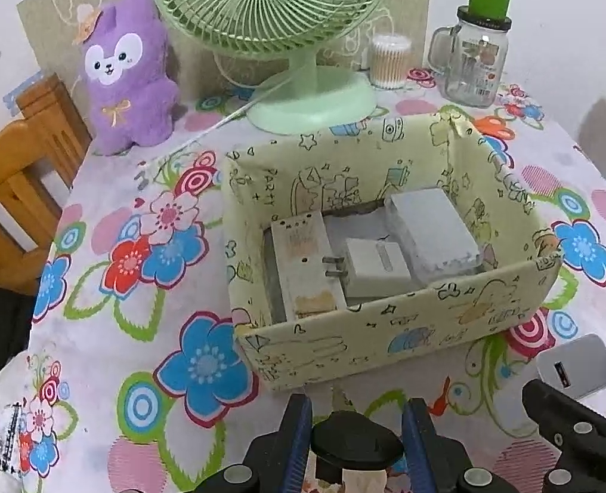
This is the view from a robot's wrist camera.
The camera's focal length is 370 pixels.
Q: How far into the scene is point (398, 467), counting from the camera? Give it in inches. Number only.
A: 8.0
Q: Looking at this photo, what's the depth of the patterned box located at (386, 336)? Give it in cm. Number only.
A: 19.6
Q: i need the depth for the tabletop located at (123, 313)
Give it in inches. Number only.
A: 12.1
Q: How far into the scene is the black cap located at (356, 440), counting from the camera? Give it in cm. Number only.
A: 10.7
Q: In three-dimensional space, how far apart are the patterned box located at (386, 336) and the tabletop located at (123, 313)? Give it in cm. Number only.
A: 24.1
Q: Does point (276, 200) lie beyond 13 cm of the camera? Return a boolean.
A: True
